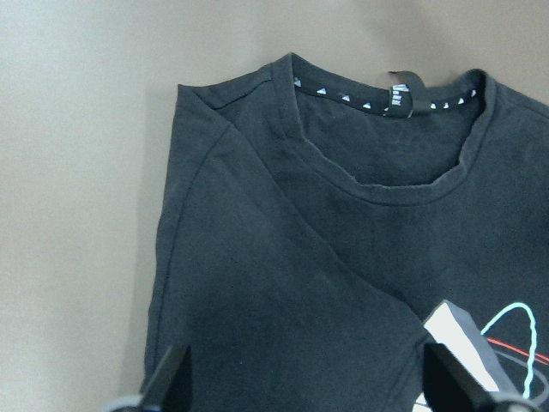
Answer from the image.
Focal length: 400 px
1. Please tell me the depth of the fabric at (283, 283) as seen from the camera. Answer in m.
Maybe 0.278 metres.
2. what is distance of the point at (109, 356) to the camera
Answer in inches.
Estimated at 9.2 inches.
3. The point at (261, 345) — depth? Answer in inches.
I'd say 10.5 inches.
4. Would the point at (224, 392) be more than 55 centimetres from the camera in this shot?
No
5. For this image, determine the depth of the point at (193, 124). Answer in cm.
The point at (193, 124) sits about 29.8 centimetres away.
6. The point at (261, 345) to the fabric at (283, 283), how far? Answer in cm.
About 4.4 centimetres apart.
